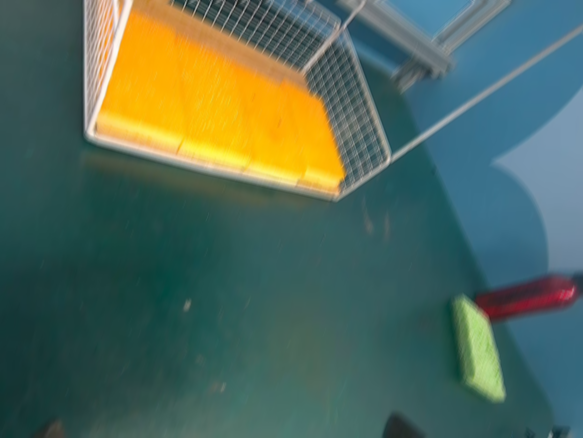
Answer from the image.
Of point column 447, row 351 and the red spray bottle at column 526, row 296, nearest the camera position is point column 447, row 351.
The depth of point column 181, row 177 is 27 cm.
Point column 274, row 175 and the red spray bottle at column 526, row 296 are 46 cm apart.
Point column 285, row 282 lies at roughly 30 cm from the camera.
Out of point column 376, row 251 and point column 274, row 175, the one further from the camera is point column 376, row 251.
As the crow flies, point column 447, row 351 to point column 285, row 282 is 28 cm.
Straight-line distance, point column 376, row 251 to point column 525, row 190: 42 cm.
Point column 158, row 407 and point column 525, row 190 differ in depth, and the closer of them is point column 158, row 407.
